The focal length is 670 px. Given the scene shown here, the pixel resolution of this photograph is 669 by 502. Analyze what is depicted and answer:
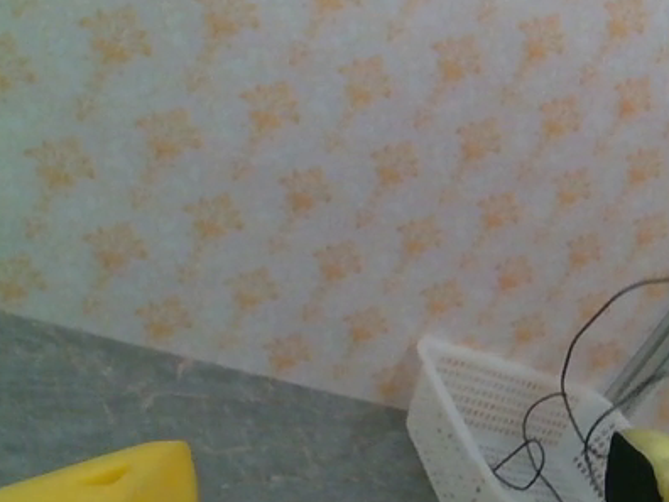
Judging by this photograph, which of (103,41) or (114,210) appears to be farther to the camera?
(114,210)

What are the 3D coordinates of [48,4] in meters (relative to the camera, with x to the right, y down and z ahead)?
(-0.227, -0.197, 0.541)

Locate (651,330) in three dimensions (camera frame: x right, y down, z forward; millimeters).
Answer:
(442, 111, 893)

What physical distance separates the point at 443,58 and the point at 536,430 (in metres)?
0.54

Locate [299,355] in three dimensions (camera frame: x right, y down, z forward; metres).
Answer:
(-0.038, 0.118, 0.770)

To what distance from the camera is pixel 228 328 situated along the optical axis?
0.73m

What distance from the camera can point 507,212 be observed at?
2.434ft

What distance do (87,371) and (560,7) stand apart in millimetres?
572

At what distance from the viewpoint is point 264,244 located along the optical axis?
69.2cm

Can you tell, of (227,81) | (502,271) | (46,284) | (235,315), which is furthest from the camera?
(502,271)

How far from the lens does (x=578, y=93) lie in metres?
0.69

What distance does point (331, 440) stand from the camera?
0.73 m

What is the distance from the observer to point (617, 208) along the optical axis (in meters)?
0.77

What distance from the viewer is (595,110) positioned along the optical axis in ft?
2.30

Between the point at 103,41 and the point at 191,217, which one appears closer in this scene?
the point at 103,41

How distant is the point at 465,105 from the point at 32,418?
481 mm

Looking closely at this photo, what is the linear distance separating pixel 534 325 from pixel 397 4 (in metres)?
0.45

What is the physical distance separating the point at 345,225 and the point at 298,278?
0.08 m

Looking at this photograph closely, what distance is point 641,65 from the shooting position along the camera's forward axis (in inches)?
26.92

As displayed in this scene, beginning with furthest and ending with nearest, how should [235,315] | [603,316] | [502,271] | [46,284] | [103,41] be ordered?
[603,316]
[502,271]
[235,315]
[46,284]
[103,41]

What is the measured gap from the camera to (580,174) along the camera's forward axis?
2.422 feet

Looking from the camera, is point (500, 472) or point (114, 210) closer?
point (114, 210)

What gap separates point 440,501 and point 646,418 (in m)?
0.37
